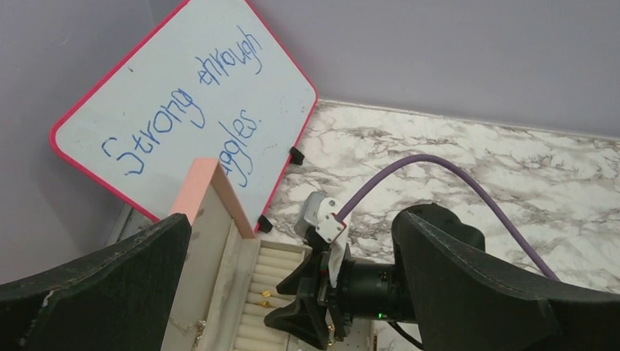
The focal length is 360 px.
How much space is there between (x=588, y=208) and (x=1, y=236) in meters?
0.93

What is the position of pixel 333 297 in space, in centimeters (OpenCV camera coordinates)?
(2.2, 11.5, 33.5)

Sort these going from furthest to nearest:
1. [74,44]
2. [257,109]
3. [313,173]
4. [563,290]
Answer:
[313,173], [257,109], [74,44], [563,290]

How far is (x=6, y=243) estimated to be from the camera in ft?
1.30

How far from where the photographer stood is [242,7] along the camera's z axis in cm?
62.0

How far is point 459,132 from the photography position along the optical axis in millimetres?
778

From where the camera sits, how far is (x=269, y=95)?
2.094ft

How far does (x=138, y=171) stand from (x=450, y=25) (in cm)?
58.0

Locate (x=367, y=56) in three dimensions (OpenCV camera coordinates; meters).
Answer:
(0.115, -0.238, 0.710)

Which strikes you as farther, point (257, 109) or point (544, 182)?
point (544, 182)

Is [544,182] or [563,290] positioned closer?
[563,290]

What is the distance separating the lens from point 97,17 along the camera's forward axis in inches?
20.18

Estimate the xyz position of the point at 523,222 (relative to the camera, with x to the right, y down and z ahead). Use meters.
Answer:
(0.395, 0.086, 0.650)

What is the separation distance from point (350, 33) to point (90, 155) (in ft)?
1.61

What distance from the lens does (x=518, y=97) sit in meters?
0.76

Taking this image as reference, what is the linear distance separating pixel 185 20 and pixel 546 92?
0.72m

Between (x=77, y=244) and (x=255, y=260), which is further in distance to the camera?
(x=77, y=244)

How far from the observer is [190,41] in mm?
527

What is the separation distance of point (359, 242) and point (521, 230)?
0.30 metres

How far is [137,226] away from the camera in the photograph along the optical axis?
59.6 centimetres

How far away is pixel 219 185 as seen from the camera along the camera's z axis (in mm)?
392

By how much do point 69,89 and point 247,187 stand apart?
10.93 inches

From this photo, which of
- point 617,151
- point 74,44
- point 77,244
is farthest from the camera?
point 617,151
